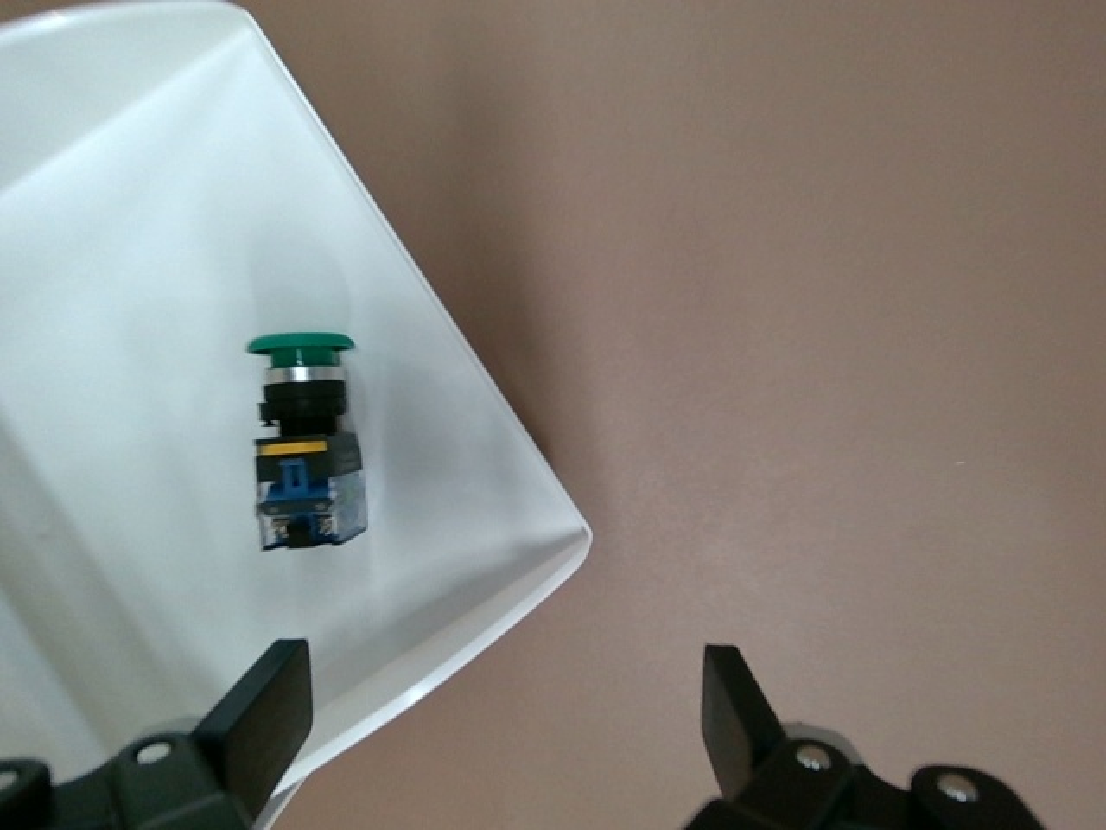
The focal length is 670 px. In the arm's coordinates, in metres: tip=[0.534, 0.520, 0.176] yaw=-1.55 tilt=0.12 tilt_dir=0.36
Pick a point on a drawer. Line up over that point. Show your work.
Drawer: at (156, 223)
Going straight down, the gripper lands at: (535, 579)
Offset right in the image ≈ -0.155 m
Offset up in the image ≈ 0.140 m
Image right, in the arm's axes = (cos(yaw), sin(yaw)) = (cos(-1.55), sin(-1.55)) = (0.021, -1.000)
Image up, in the arm's axes = (-sin(yaw), cos(yaw)) = (1.000, 0.021)
Move = offset right × image right + offset up × image up = -0.155 × (0.021, -1.000) + 0.140 × (1.000, 0.021) = (0.137, 0.158) m
Target = tip + move = (0.534, 0.520) + (0.137, 0.158) = (0.671, 0.678) m
Length of the move = √(0.137² + 0.158²) = 0.209 m
Lined up to begin with (within 0.02 m)? 0.209 ≥ 0.02, so no
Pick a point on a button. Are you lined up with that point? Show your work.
Button: at (305, 443)
Going straight down, the gripper lands at: (535, 579)
Offset right in the image ≈ -0.079 m
Offset up in the image ≈ 0.052 m
Image right, in the arm's axes = (cos(yaw), sin(yaw)) = (cos(-1.55), sin(-1.55)) = (0.021, -1.000)
Image up, in the arm's axes = (-sin(yaw), cos(yaw)) = (1.000, 0.021)
Move = offset right × image right + offset up × image up = -0.079 × (0.021, -1.000) + 0.052 × (1.000, 0.021) = (0.050, 0.080) m
Target = tip + move = (0.534, 0.520) + (0.050, 0.080) = (0.584, 0.600) m
Length of the move = √(0.050² + 0.080²) = 0.094 m
Lined up (within 0.02 m)? 0.094 ≥ 0.02, so no
